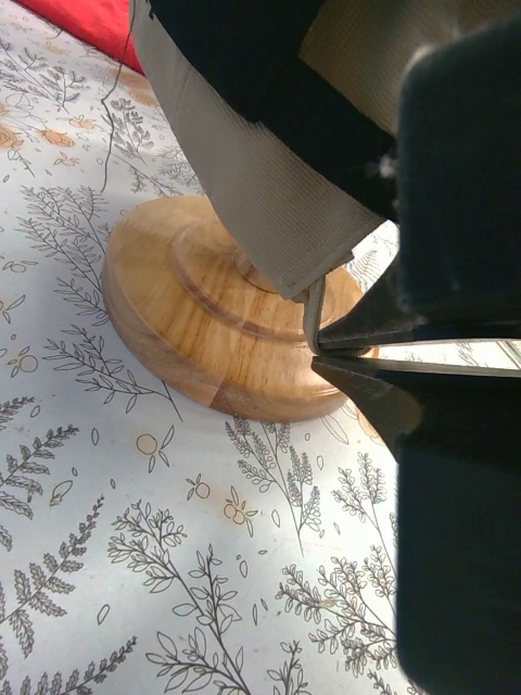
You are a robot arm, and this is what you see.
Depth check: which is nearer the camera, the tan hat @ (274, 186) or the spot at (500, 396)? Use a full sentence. The tan hat @ (274, 186) and the spot at (500, 396) differ in depth, and the closer of them is the spot at (500, 396).
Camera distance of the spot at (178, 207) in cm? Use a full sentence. The spot at (178, 207) has a depth from the camera of 24.9 cm.
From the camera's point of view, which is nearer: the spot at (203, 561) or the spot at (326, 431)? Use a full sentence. In the comparison between the spot at (203, 561) and the spot at (326, 431), the closer to the camera is the spot at (203, 561).
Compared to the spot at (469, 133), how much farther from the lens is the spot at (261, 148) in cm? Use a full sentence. Measured from the camera, the spot at (261, 148) sits behind the spot at (469, 133) by 10.3 cm.
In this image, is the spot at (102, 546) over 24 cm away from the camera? No.
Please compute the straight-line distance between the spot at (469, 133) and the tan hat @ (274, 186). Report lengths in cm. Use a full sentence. The real-world distance between the spot at (469, 133) and the tan hat @ (274, 186) is approximately 11.6 cm.
